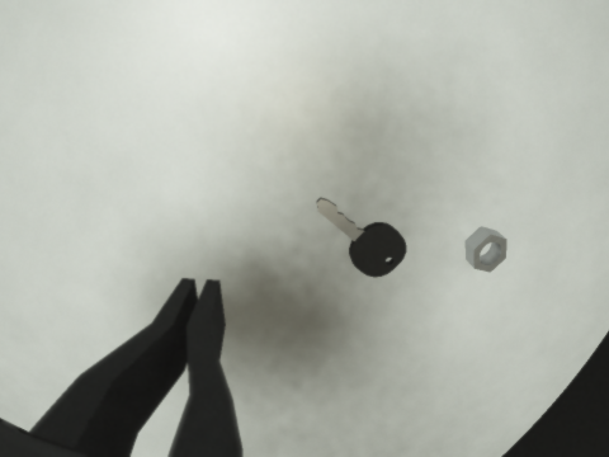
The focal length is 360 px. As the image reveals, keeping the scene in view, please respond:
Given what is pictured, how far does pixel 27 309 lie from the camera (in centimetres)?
17.1

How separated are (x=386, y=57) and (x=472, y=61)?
0.132 ft

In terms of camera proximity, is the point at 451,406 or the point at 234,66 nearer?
the point at 234,66

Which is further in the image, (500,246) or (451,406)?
(451,406)

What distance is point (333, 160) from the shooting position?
0.149 m

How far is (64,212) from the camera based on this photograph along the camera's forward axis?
0.149 m

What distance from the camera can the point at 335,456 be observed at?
24.0 cm

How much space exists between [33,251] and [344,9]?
192 millimetres

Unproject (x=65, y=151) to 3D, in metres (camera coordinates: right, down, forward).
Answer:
(-0.109, -0.035, 0.138)

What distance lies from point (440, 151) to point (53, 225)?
0.620 feet

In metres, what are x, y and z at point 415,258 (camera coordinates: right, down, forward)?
(0.054, 0.015, 0.171)

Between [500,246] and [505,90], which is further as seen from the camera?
[500,246]

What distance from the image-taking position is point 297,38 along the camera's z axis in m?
0.128

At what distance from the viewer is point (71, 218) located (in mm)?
151

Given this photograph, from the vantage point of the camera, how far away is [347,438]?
9.05 inches

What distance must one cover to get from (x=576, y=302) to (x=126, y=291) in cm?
28.1

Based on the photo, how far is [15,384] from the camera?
199mm

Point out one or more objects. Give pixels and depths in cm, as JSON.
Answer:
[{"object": "key", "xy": [368, 241], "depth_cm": 16.2}, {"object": "nut", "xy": [492, 253], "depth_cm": 16.9}]
